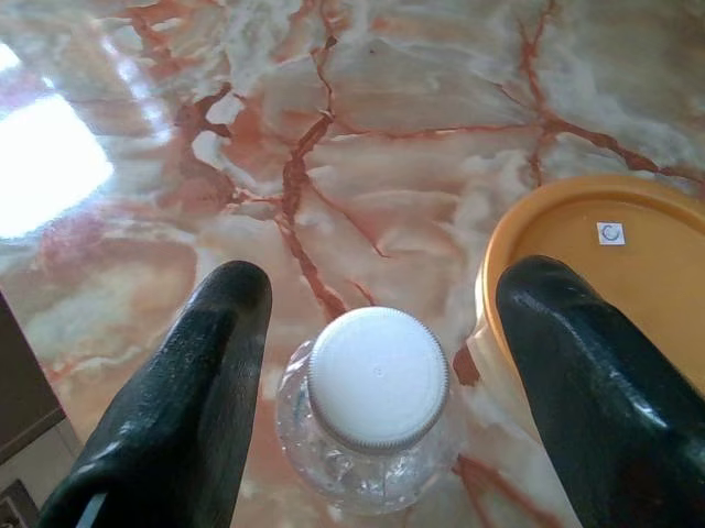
1. is the point at (458, 334) closer than 110 millimetres to the camera
Return a boolean.
False
2. In the actual world, the point at (600, 227) is how far from the point at (118, 248)?
Roughly 257 millimetres.
3. Point to the white cap, then give the depth in mm.
(377, 378), 88 millimetres
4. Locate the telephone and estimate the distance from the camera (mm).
No telephone visible.
